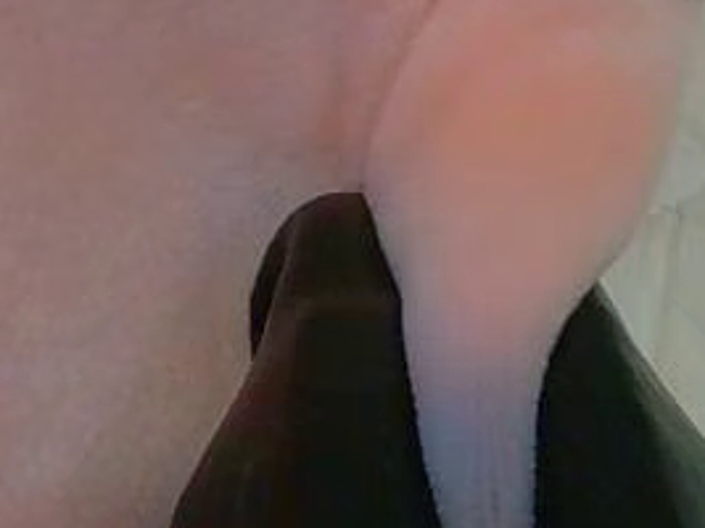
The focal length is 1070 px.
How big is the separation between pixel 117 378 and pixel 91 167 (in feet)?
0.06

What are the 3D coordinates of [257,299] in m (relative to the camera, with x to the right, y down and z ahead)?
(-0.007, 0.002, 0.077)

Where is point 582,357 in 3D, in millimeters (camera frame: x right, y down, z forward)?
(14, 6, 68)

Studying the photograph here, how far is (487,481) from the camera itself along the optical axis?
6.4 cm

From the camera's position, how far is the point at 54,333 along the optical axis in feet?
0.28

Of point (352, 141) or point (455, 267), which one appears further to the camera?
point (352, 141)

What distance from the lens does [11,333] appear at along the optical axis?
0.08 metres

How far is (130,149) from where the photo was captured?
90 millimetres

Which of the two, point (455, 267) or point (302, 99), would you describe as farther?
point (302, 99)

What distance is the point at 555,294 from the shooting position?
0.07 m

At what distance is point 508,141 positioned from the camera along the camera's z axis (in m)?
0.08

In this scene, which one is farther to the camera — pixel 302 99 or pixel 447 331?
pixel 302 99

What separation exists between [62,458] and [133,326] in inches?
0.45

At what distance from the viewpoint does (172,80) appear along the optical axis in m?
0.09

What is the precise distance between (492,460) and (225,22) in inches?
1.89

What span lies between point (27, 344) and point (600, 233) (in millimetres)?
44

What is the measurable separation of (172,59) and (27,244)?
20 millimetres

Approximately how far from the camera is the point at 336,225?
77 mm

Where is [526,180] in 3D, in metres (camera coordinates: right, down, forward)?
(0.013, -0.006, 0.078)

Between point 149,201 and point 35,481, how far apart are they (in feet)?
0.08

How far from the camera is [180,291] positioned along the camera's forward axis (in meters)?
0.09
